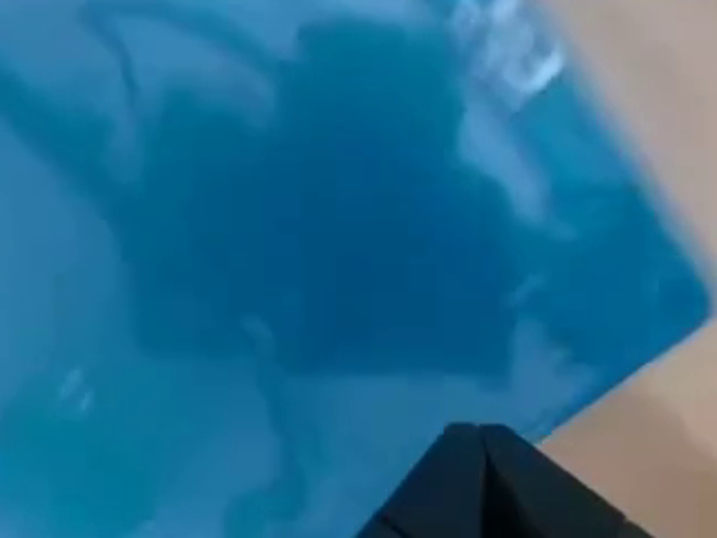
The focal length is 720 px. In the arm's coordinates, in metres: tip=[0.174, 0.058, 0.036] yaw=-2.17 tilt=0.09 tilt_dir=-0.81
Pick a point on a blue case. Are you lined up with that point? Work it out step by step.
Blue case: pixel (207, 225)
Going straight down, the gripper lands at: (448, 348)
Error right in the picture ≈ -0.052 m
Error up in the picture ≈ 0.028 m
Picture right, in the arm's axes = (cos(yaw), sin(yaw)) = (cos(-2.17), sin(-2.17)) = (-0.564, -0.826)
Picture up, in the arm's axes = (-sin(yaw), cos(yaw)) = (0.826, -0.564)
Move = error right · picture right + error up · picture up = -0.052 · (-0.564, -0.826) + 0.028 · (0.826, -0.564) = (0.052, 0.027) m
Target = tip + move = (0.174, 0.058) + (0.052, 0.027) = (0.226, 0.085) m
Length of the move = √(0.052² + 0.027²) = 0.059 m
Lined up (within 0.02 m)? 0.059 ≥ 0.02, so no
